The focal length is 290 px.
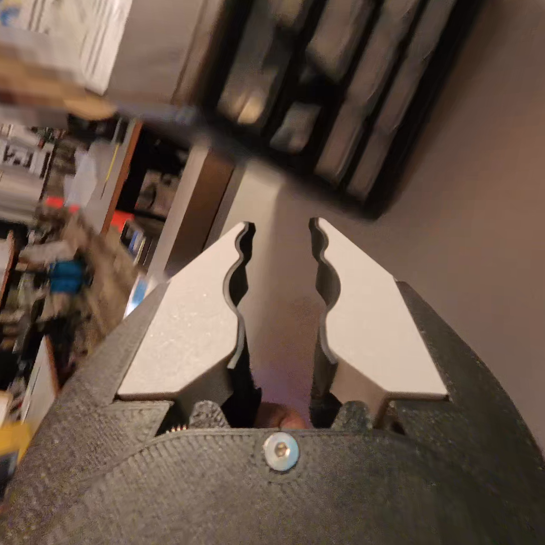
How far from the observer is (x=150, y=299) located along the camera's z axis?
0.297ft

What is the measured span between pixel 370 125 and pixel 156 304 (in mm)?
222

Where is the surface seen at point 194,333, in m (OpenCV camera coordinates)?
(-0.021, 0.016, 0.079)

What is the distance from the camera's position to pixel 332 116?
199mm

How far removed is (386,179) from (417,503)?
10.45 inches

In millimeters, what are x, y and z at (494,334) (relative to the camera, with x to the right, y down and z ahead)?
(165, 45, 213)

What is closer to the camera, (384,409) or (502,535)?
(502,535)

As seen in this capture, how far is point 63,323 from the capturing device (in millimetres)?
3901

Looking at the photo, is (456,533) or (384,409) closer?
(456,533)

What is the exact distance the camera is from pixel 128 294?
2.848m

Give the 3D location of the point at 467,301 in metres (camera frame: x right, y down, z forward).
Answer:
(0.154, 0.022, 0.226)

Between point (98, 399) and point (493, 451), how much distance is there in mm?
79

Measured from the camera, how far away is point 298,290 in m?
0.343

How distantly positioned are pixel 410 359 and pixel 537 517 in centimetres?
3.1

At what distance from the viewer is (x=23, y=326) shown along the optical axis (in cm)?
329.4

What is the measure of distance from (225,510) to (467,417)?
0.049 m

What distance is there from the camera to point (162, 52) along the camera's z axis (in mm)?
152

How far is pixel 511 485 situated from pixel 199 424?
0.185ft

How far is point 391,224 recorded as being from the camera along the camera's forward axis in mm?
275

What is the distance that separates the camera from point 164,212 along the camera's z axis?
2.559 metres
